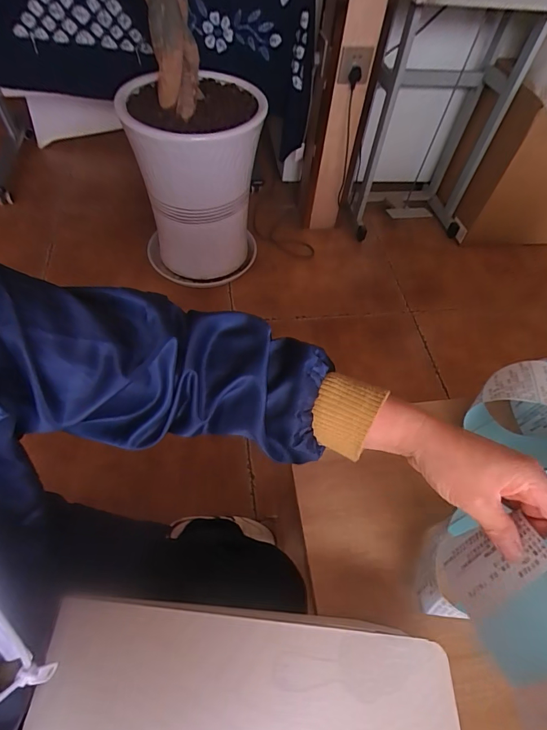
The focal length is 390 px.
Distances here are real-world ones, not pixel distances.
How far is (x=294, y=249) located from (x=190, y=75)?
0.66 meters

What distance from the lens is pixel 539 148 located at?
1.26 meters

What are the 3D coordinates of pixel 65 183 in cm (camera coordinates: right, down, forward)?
(-83.3, -72.5, 154.6)

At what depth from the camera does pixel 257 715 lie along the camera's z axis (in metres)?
0.32

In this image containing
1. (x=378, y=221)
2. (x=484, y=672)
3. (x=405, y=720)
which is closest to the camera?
(x=405, y=720)

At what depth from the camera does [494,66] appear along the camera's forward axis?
1287 mm

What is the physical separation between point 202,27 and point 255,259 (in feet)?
2.13

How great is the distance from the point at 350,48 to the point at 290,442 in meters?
1.24

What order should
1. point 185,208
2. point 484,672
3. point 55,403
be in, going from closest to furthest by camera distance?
1. point 55,403
2. point 484,672
3. point 185,208

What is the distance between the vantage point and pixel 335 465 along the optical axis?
513 millimetres

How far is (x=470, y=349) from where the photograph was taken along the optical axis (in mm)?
1209

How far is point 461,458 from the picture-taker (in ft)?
0.92

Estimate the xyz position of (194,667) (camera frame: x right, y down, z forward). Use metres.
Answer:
(-0.070, 0.265, 0.340)

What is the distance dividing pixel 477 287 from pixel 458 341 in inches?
10.80

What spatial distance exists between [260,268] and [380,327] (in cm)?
45.9

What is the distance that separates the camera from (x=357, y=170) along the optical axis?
1.59 meters

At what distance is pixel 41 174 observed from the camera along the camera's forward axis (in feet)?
5.01

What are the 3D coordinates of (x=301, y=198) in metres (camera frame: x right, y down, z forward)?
(0.116, -0.695, 1.614)

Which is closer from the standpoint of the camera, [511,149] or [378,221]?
[511,149]

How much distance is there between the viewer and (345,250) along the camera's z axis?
1538 mm

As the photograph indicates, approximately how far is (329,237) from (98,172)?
0.97m

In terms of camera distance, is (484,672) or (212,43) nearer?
(484,672)

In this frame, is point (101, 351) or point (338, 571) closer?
point (101, 351)
